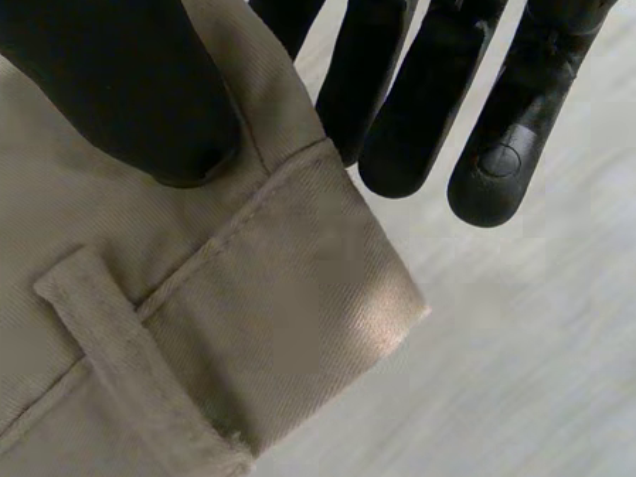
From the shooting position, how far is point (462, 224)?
555 millimetres

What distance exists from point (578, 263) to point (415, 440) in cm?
23.0

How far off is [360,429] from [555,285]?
23.1 centimetres

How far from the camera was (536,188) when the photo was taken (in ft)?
1.834

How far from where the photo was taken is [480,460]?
51.4 centimetres

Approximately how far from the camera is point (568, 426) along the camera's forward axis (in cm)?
51.5

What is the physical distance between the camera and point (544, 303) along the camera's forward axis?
1.761ft

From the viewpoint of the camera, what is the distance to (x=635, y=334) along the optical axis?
52.7cm

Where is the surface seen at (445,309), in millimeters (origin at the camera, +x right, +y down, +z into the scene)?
(122, 67, 541)

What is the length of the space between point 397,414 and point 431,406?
32 mm

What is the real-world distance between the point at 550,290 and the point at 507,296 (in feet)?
0.135

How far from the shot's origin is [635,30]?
0.573 metres

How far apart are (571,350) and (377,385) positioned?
0.606 ft

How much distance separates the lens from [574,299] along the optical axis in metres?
0.536

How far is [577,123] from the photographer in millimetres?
567

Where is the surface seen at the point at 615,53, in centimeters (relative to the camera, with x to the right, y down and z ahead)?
(31.0, -19.4, 57.1)

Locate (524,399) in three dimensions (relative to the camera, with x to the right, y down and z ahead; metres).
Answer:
(0.190, 0.148, 0.521)

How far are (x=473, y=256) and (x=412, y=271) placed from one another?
61mm
